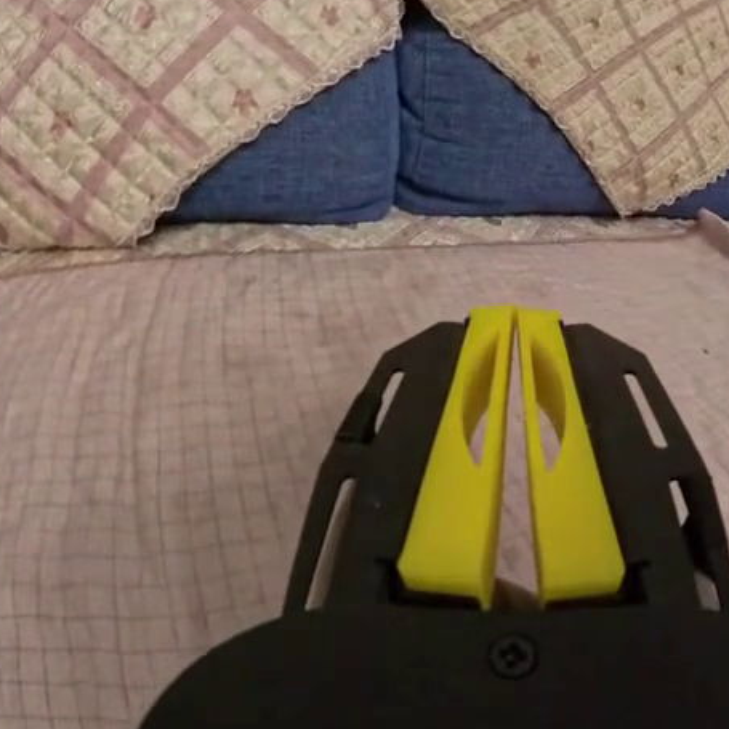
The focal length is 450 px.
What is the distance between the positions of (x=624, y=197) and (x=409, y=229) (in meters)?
0.712

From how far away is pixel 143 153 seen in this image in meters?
0.857

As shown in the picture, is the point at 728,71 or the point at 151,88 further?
the point at 728,71

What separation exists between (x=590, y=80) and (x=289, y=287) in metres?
1.014

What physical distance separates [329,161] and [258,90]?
0.230 meters

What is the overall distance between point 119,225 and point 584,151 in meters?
1.199

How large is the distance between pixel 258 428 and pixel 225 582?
20.6 cm

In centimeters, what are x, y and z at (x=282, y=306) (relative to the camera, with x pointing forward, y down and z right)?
(81.9, -9.9, -14.8)

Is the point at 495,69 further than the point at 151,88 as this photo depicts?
Yes

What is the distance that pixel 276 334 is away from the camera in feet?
2.485

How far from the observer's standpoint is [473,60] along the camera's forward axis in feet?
3.253

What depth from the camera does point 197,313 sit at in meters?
0.794

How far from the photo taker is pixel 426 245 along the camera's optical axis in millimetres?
1059

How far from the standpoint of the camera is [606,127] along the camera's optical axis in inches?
41.78

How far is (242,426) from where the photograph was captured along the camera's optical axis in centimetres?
59.4

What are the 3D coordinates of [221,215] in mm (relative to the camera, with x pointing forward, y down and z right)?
(1022, -327, -344)

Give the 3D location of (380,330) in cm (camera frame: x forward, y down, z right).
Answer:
(77.3, -5.7, 2.6)

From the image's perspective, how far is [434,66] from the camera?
1020mm

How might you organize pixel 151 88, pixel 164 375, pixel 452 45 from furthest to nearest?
pixel 452 45, pixel 151 88, pixel 164 375

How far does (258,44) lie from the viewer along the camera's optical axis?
84.6cm

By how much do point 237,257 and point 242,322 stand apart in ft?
0.815

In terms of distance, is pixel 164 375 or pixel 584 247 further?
pixel 584 247

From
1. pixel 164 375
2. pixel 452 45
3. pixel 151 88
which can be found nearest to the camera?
pixel 164 375
